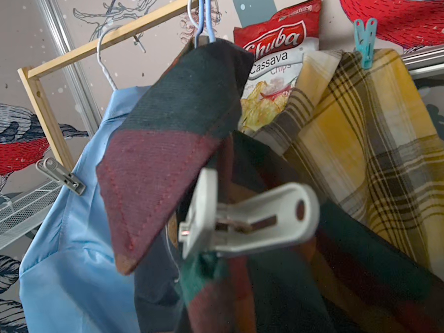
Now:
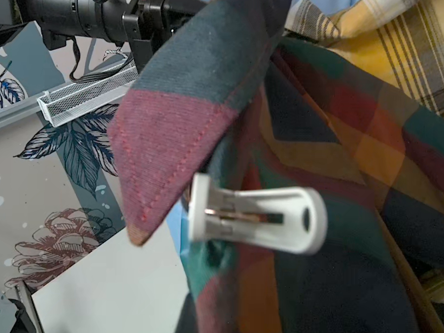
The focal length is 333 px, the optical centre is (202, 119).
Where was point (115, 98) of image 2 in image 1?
out of view
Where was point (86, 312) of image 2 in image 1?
out of view
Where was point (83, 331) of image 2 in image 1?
out of view
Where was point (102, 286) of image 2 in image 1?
out of view
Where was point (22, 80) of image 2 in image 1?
out of view
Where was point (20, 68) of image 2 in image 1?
out of view
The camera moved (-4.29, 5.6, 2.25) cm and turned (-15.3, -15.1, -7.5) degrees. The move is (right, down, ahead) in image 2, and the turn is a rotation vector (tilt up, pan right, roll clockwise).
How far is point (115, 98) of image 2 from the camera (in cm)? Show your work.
In image 1: out of view, so can't triangulate
Depth by eye ≈ 78.2 cm
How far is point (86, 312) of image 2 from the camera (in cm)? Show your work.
In image 1: out of view, so can't triangulate
Depth by eye ≈ 65.4 cm
